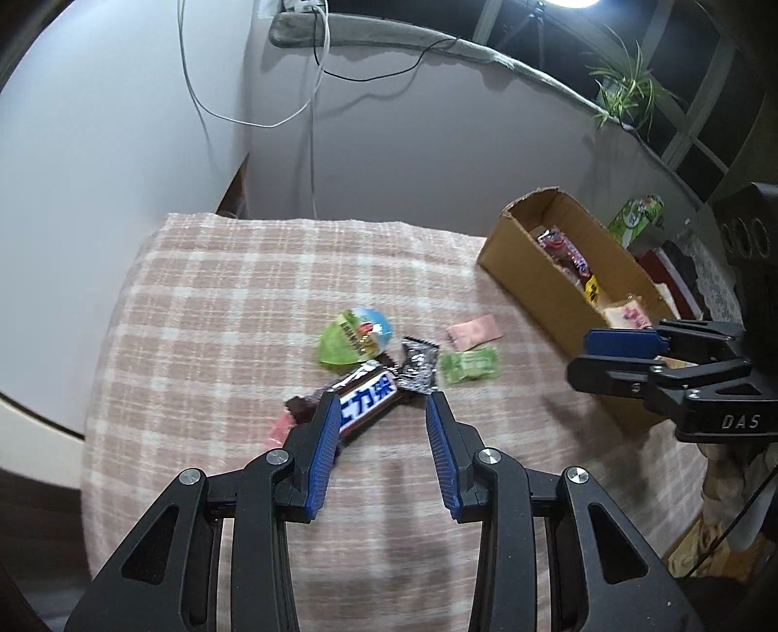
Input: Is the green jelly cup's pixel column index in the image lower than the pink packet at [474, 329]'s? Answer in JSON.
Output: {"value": "yes"}
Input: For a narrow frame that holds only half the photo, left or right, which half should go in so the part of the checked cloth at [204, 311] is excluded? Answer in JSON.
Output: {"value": "right"}
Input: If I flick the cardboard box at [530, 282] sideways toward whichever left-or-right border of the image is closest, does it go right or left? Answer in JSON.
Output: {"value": "right"}
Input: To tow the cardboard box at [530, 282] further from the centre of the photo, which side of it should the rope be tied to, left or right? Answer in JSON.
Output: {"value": "right"}
